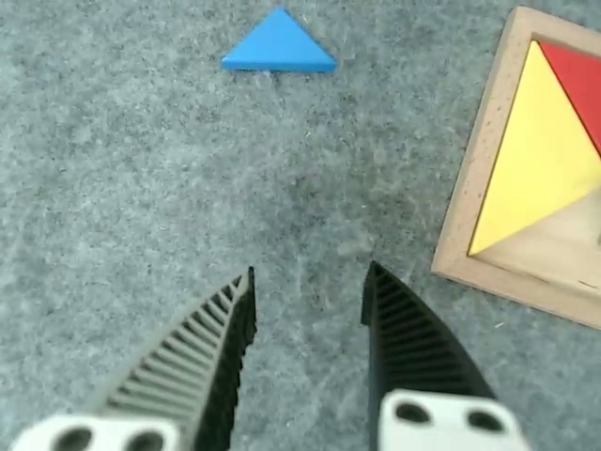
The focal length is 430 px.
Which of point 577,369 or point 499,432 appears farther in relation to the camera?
point 577,369

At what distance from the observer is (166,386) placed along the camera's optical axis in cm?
8.3

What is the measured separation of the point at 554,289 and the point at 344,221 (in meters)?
0.087

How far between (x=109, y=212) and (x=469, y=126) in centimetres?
15.2

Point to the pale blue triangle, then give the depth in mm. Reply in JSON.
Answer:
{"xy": [279, 48], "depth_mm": 171}

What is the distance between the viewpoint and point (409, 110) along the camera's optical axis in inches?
7.05

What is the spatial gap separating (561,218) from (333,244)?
3.57 inches

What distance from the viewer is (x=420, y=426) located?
72 millimetres

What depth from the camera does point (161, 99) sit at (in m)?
0.177

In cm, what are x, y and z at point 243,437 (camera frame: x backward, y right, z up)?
(-16.7, -1.8, -8.4)

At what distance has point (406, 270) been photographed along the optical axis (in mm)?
174

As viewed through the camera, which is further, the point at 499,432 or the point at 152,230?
the point at 152,230

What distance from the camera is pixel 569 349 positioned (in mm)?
171

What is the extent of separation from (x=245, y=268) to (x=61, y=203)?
0.077m

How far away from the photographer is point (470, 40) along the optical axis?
0.182m

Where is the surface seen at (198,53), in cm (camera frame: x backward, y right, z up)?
(-18.0, -3.9, 7.0)

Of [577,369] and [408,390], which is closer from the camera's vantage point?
[408,390]

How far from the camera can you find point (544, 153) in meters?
0.173
